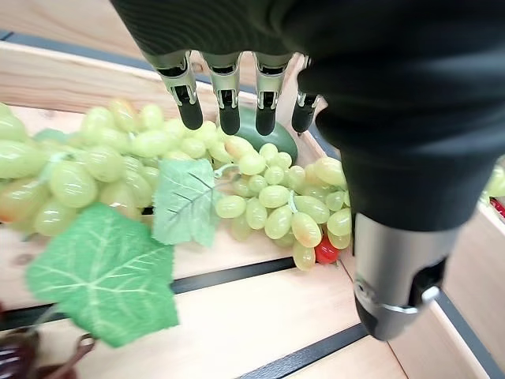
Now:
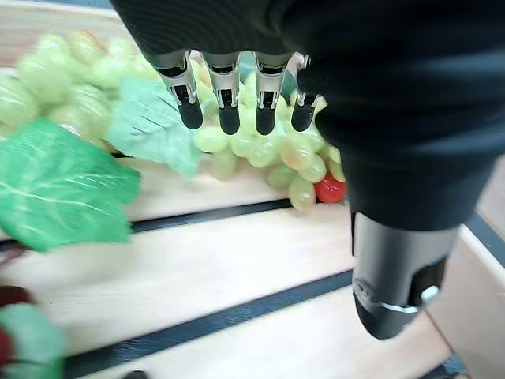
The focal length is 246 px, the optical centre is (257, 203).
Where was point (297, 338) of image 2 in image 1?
out of view
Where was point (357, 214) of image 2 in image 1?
on the gripper
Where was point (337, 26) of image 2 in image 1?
on the gripper
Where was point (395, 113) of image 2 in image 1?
on the gripper
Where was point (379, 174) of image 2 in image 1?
on the gripper
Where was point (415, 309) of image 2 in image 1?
on the gripper
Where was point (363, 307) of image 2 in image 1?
on the gripper
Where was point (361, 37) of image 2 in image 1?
on the gripper
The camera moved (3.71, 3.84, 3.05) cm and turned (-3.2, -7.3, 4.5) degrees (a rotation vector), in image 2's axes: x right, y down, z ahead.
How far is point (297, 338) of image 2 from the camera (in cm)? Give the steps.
Match in image 1: out of view, so can't triangulate
Depth by eye: about 16.0 cm
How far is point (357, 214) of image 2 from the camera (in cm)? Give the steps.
Match in image 1: it moves with the camera, so can't triangulate
Depth by eye: about 7.0 cm
